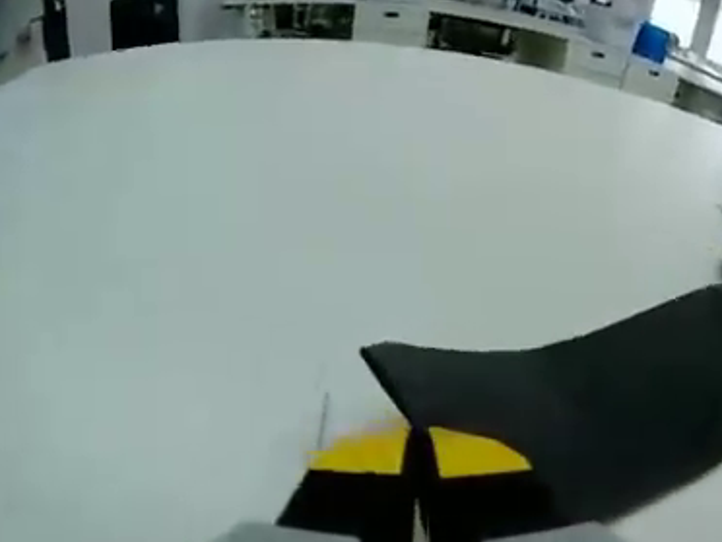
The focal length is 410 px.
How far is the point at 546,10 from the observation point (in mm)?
4368

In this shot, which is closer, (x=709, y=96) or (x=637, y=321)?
(x=637, y=321)

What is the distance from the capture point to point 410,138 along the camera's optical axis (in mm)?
420

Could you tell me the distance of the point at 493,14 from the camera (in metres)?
1.979

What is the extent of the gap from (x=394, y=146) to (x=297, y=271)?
0.204m

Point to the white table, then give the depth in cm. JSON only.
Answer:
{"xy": [162, 228], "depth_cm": 28.9}

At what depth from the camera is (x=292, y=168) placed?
14.19 inches

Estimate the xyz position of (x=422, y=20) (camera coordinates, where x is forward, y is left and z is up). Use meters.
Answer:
(1.863, -0.288, 1.326)

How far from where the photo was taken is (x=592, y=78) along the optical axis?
1.906m

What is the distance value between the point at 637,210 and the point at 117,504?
470 mm

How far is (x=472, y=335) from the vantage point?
0.736 ft

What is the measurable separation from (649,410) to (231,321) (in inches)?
9.14

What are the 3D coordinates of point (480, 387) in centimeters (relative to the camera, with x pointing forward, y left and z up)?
(15.5, -4.7, -4.7)

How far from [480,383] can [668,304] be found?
182 mm

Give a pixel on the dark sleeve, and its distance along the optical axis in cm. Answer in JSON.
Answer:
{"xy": [600, 393], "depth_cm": 17.2}

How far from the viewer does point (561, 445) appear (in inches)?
5.93

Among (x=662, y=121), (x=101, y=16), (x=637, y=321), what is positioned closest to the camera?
(x=637, y=321)

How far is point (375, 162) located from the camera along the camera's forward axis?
0.375 metres

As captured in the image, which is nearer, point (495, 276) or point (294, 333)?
point (294, 333)
